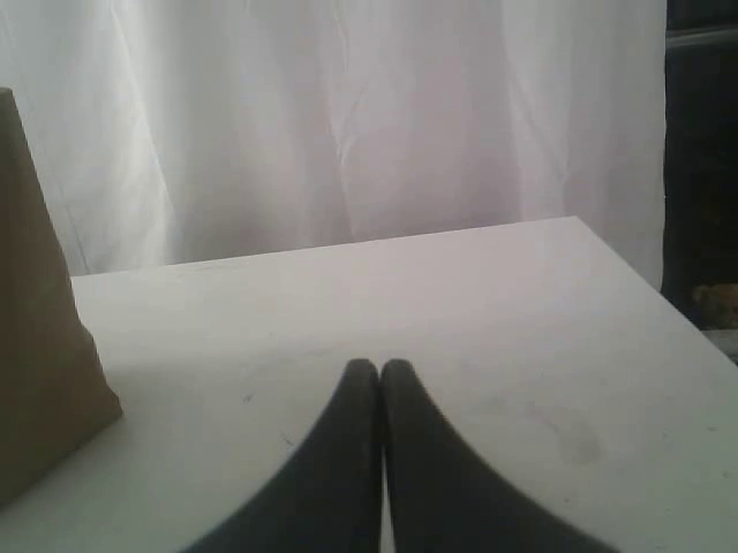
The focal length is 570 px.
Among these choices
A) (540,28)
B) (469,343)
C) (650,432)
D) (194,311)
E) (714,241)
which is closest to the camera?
(650,432)

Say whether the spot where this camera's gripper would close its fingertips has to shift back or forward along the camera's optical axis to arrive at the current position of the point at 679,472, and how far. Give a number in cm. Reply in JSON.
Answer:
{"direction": "forward", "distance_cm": 23.1}

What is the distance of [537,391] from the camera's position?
441 millimetres

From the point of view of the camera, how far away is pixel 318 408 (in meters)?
0.455

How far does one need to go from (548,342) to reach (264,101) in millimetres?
487

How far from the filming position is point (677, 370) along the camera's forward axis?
44.2cm

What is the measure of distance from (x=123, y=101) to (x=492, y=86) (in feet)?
1.616

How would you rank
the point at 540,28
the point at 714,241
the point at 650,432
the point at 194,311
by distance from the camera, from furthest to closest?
the point at 714,241 > the point at 540,28 > the point at 194,311 > the point at 650,432

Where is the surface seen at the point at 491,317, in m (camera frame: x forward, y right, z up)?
(0.550, 0.120, -0.063)

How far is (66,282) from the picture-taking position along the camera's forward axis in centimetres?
42.0

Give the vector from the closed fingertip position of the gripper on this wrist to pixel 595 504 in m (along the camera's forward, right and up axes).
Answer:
(0.219, 0.133, -0.115)

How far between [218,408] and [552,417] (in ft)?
0.865

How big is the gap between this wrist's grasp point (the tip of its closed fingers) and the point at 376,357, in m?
0.396

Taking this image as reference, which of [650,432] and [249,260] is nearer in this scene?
[650,432]

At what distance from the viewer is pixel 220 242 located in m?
0.843

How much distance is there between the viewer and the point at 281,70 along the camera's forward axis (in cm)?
74.9

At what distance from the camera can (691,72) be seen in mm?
1144

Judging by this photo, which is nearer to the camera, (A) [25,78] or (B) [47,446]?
(B) [47,446]

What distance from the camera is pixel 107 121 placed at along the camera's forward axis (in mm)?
782

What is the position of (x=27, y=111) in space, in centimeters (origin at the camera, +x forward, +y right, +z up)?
(78.0, -46.3, 19.2)

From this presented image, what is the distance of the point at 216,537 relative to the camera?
62 millimetres

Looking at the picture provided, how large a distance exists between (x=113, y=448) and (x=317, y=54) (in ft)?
1.720

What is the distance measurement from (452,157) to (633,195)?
0.264 meters

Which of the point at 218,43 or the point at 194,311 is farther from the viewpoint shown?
the point at 218,43

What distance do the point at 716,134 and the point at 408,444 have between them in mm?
1353

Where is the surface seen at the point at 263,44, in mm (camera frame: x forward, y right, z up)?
(734, -134, 267)

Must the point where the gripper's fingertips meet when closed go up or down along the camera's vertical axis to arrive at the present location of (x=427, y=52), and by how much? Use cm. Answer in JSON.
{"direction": "up", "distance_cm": 29.3}
